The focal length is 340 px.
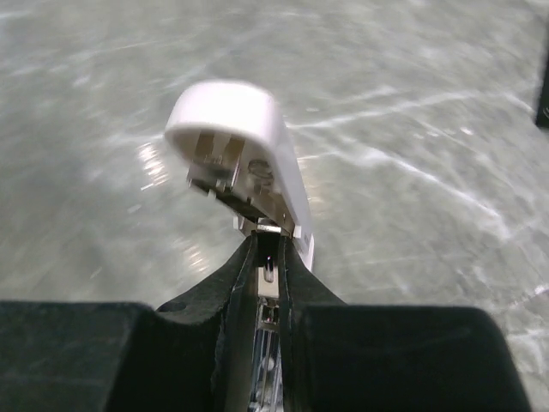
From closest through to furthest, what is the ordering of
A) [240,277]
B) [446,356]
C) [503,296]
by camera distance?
[446,356] < [240,277] < [503,296]

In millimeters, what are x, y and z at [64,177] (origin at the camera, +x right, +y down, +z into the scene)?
(-137, -17, 212)

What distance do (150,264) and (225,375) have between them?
0.489 ft

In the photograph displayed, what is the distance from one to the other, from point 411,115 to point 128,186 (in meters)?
0.18

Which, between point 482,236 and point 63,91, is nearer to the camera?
point 482,236

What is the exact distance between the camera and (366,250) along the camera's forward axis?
0.650 ft

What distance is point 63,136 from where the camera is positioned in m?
0.22

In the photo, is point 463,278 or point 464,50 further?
point 464,50

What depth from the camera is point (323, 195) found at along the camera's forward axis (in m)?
0.20

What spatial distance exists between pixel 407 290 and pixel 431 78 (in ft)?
0.43

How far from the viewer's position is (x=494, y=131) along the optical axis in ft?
0.68

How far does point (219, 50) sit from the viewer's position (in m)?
0.22

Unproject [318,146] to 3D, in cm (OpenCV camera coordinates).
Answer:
(2.3, -3.6, 20.8)

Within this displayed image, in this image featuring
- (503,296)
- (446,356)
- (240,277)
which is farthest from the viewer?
(503,296)

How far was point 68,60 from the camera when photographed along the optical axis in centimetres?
22.4

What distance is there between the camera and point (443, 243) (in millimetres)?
197

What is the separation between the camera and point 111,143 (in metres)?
0.21

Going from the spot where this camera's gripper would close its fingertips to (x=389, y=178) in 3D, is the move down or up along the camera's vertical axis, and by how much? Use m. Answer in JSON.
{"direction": "up", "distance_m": 0.034}

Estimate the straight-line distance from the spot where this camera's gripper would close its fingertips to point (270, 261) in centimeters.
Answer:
0.7

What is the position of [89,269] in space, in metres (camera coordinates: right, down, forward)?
(-0.115, 0.039, 0.203)

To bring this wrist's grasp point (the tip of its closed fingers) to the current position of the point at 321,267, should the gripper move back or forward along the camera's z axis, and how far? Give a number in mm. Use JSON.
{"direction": "forward", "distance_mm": 48}

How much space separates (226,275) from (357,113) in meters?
0.15

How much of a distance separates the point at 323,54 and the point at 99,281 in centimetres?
19.8

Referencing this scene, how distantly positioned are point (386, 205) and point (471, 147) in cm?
6.4

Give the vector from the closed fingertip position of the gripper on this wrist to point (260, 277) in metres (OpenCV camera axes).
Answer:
(-0.004, 0.014, 0.003)

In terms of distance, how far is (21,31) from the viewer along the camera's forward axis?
8.98 inches

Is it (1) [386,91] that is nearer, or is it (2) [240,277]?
(2) [240,277]
